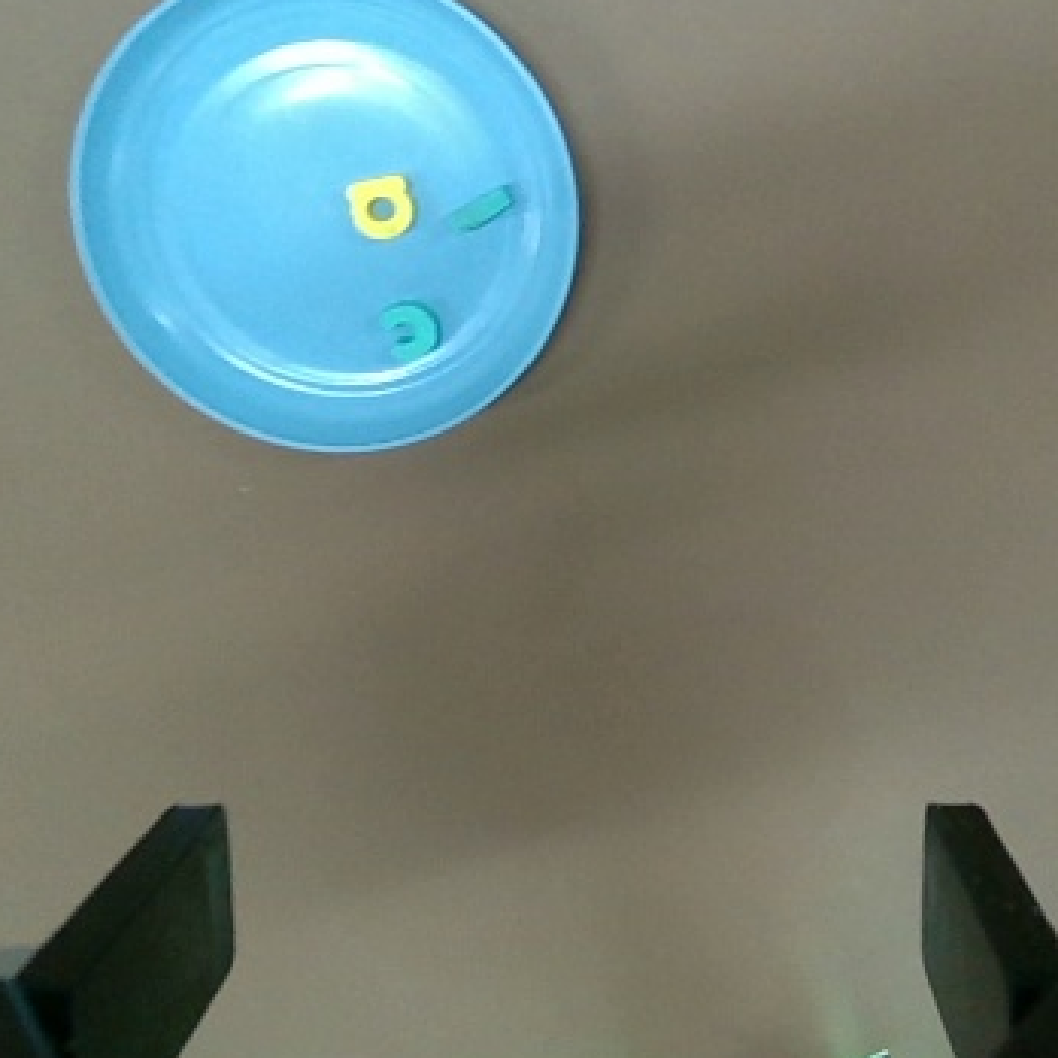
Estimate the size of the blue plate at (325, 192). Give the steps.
Real span ≈ 19.9 cm
Opposite edges: (142, 21), (509, 387)
Span in the image = √((509 − 142)² + (387 − 21)²) = 518 px
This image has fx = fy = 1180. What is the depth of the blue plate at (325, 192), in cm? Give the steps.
Distance = focal length × real span ÷ span in the image = 1180 × 19.9 ÷ 518 = 45.3 cm
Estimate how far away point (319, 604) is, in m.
0.545
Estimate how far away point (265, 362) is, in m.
0.499
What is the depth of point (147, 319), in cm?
48.1
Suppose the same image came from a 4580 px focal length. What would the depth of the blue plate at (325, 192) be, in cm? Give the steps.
Distance = focal length × real span ÷ span in the image = 4580 × 19.9 ÷ 518 = 175.9 cm
